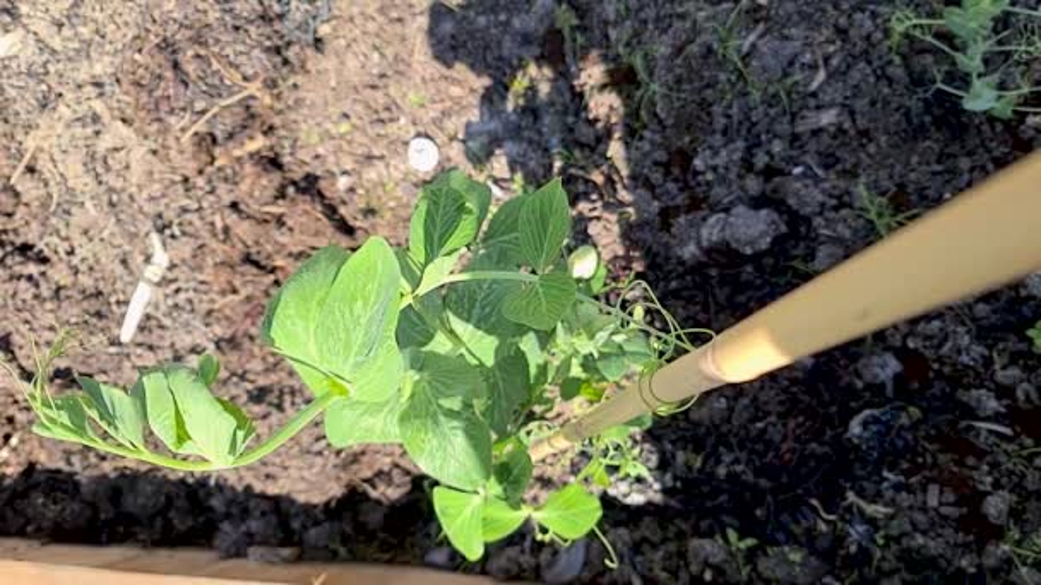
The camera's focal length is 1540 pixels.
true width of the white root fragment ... 0.4 in
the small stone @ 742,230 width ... 1.0 in
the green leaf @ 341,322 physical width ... 1.8 in
